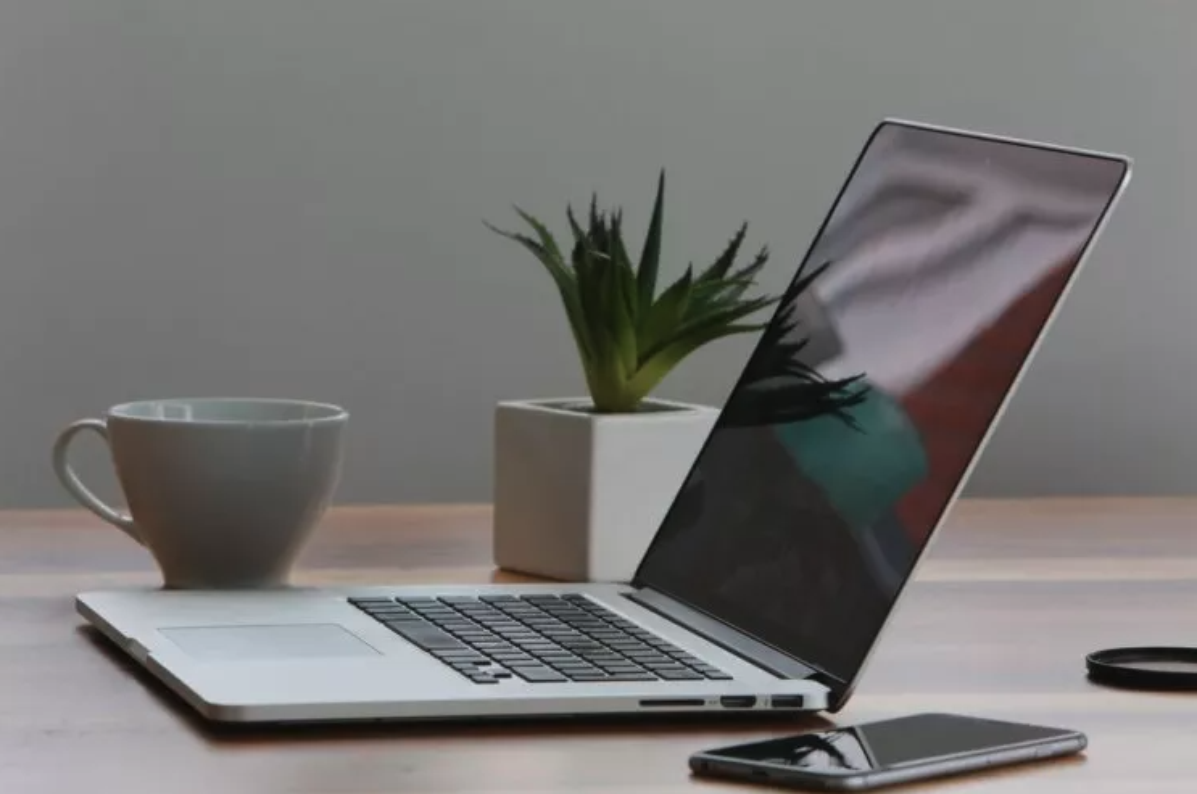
depth reading for the coffee mug near (216, 482): 4 ft
depth to the black keyboard key near (426, 636): 4 ft
viewer distance to the macbook pro laptop near (746, 500): 4 ft
the white ceramic planter compared to the laptop keyboard, nearer: The laptop keyboard
farther from viewpoint point (108, 675) vs point (550, 474): Point (550, 474)
depth of point (969, 161): 4 ft
camera depth of point (608, 483): 4 ft
